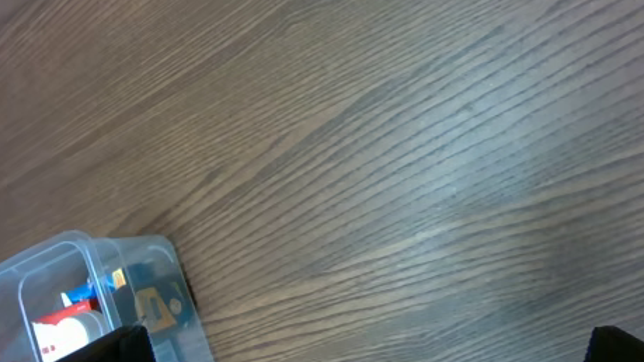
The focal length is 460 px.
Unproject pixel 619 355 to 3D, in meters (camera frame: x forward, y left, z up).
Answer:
(0.078, -0.054, -0.032)

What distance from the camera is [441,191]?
0.345 m

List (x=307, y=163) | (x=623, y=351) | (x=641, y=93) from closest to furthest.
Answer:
(x=623, y=351)
(x=641, y=93)
(x=307, y=163)

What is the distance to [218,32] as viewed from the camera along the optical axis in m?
0.422

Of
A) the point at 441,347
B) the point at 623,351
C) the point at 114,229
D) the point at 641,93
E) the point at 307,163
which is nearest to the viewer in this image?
the point at 623,351

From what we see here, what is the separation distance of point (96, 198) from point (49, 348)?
0.473 feet

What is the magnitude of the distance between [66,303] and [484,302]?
14.92 inches

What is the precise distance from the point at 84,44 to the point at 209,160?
0.629 ft

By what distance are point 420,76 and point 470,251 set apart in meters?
0.141

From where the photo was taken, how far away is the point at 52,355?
0.404 metres

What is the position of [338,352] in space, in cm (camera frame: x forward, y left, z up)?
(37.7, -1.5, -14.3)

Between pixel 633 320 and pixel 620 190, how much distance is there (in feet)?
0.298

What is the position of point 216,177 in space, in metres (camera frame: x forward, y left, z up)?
(0.422, 0.094, 0.003)

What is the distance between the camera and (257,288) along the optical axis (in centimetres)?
40.6

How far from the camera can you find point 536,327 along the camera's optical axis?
1.043 feet

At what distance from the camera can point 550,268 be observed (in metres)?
0.314

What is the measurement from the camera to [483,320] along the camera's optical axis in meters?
0.332

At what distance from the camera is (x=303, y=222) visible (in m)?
0.389

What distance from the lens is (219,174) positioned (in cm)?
42.1

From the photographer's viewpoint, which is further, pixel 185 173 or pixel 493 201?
pixel 185 173

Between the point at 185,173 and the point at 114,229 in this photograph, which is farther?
the point at 114,229

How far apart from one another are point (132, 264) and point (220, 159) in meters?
0.114
